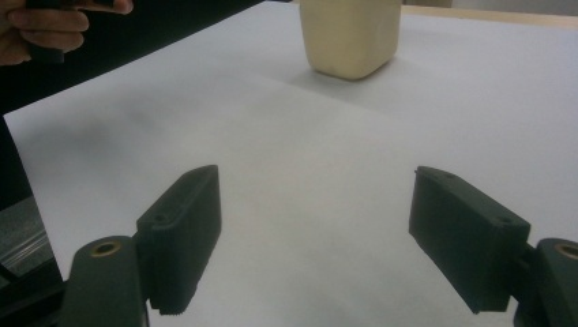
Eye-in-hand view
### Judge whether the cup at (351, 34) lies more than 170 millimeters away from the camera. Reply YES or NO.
YES

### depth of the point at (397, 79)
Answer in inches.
12.1 inches

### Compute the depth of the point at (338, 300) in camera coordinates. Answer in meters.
0.156 meters

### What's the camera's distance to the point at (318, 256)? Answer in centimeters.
17.6 centimeters

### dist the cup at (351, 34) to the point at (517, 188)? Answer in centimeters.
18.7 centimeters

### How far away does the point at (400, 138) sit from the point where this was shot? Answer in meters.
0.241 meters

